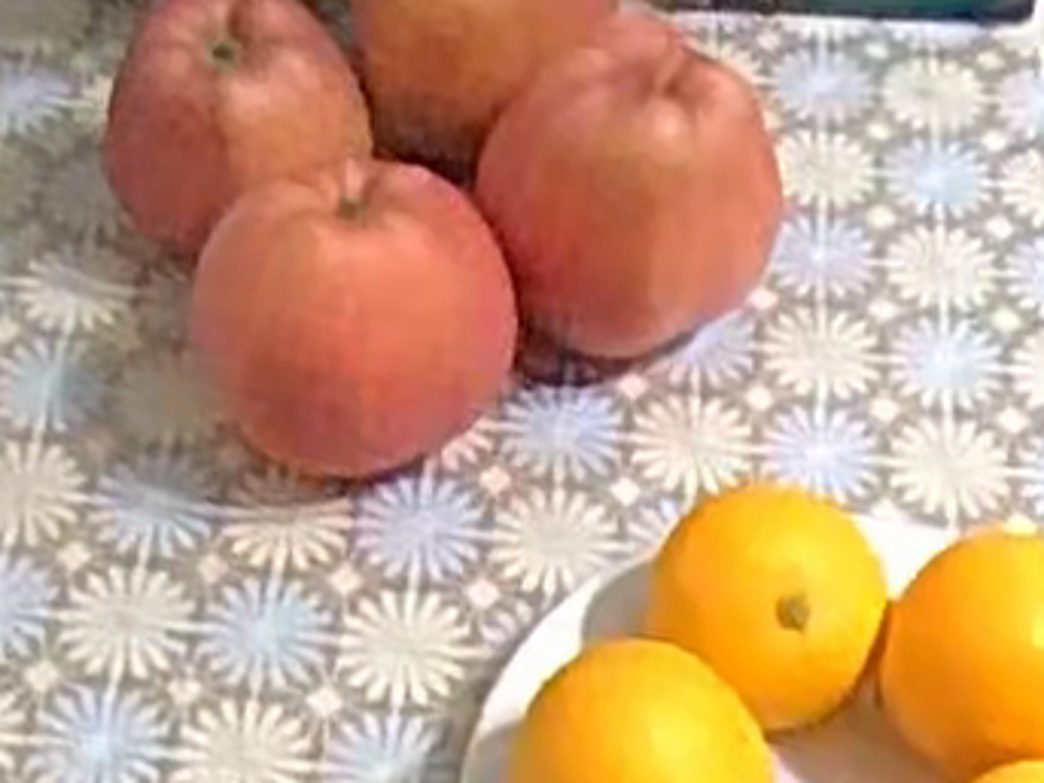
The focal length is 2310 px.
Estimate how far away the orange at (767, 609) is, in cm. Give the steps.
Opposite edges: (682, 518), (866, 674)
True span: about 6.6 cm
Apparent span = sqrt((866 - 682)^2 + (674 - 518)^2) = 241 px
Distance from the camera = focal length * true span / apparent span = 2310 * 6.6 / 241 = 63.3 cm
